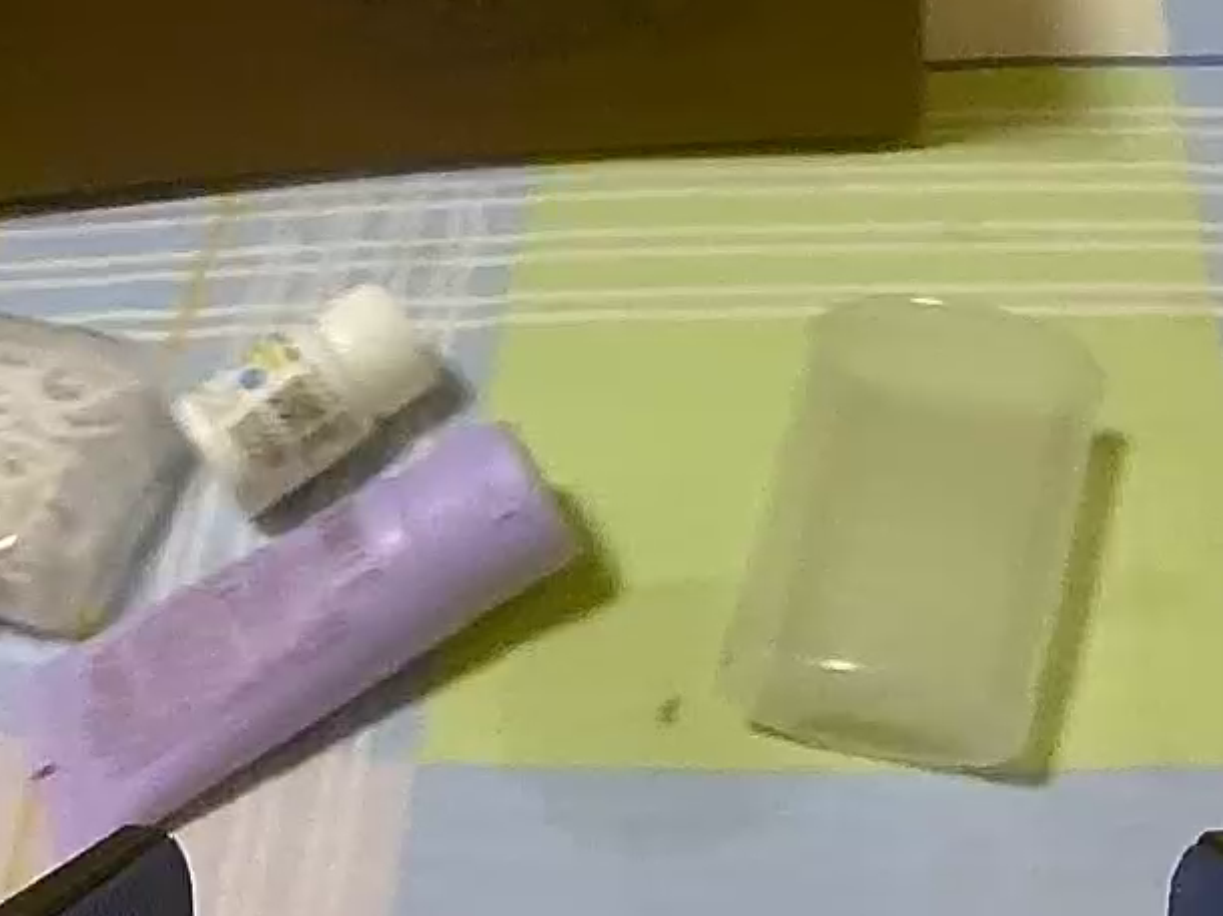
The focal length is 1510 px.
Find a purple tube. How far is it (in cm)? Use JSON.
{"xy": [307, 642], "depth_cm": 26.5}
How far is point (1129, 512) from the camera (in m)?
0.28
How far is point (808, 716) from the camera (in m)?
0.26
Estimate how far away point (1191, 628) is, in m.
0.26
